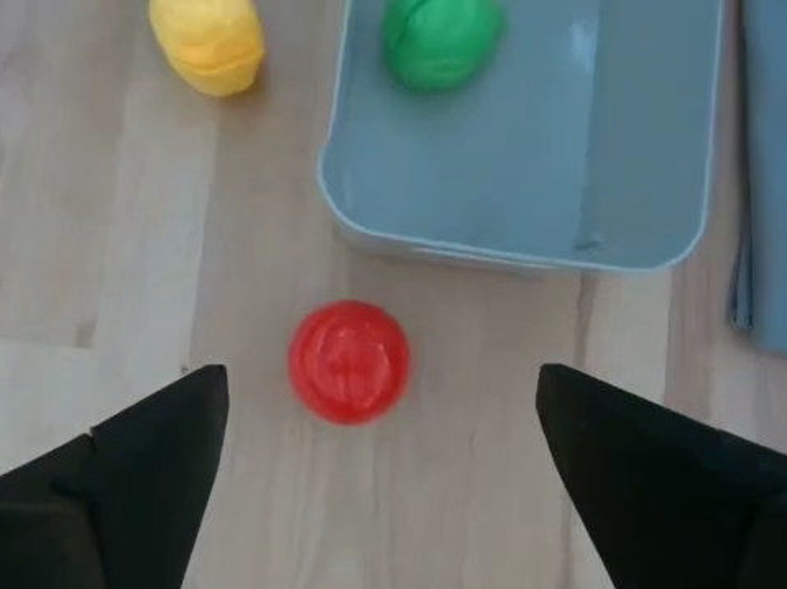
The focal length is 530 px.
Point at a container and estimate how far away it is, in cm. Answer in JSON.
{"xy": [538, 169], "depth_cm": 26.4}
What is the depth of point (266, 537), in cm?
24.5
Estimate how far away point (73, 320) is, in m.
0.250
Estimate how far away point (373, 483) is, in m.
0.249
